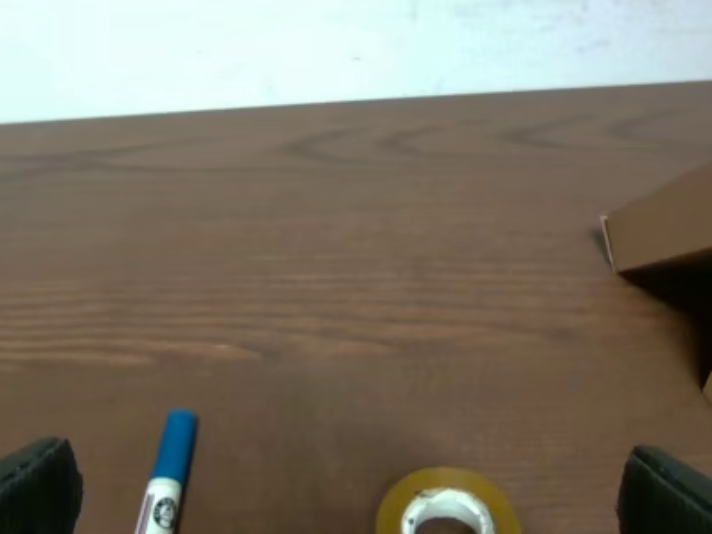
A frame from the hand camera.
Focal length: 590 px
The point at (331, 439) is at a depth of 11.2 inches.
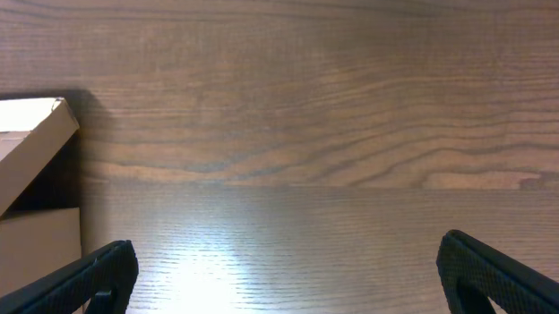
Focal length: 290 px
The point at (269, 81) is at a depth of 13.2 inches.
